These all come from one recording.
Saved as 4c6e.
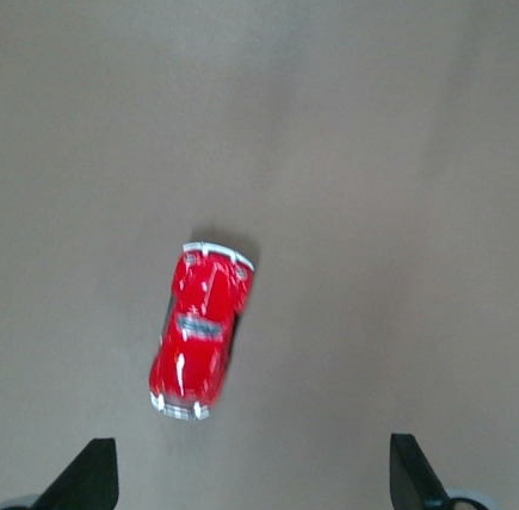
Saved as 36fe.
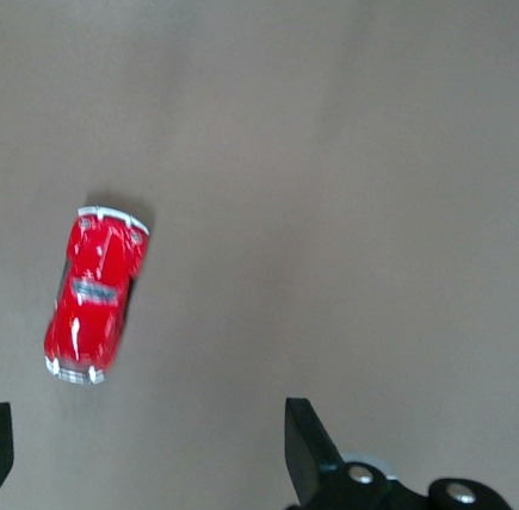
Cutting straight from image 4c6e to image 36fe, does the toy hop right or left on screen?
left
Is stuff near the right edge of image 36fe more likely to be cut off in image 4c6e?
yes
